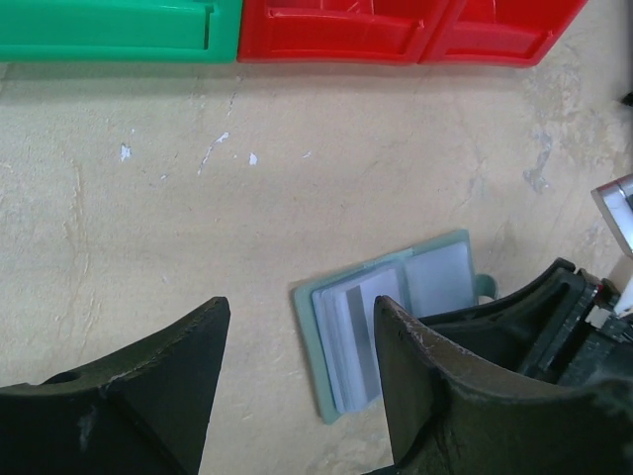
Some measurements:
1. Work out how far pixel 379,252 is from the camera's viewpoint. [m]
~0.286 m
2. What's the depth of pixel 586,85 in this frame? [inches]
~14.9 in
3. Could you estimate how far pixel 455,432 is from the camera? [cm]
~6.3 cm
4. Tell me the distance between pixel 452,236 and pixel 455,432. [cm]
~27.0 cm
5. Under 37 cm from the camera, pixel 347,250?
yes
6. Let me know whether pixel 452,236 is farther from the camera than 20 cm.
yes
